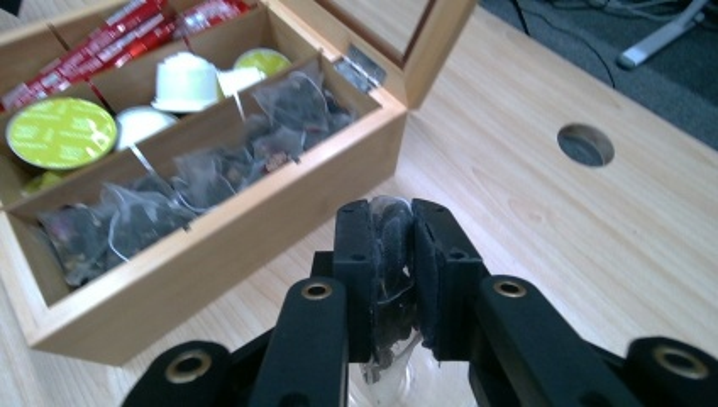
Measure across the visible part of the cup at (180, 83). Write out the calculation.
Physical span: about 4.0 cm
Endpoints: (156, 83), (215, 83)
Apparent span = 215 - 156 = 59 px
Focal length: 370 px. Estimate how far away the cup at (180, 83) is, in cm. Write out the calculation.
Depth = focal length * physical span / apparent span = 370 * 4.0 / 59 = 25.1 cm
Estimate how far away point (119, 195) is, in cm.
20.8
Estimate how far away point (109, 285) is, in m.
0.172
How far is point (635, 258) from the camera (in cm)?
27.4
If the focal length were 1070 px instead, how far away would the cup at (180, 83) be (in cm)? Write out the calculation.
Depth = focal length * physical span / apparent span = 1070 * 4.0 / 59 = 72.5 cm
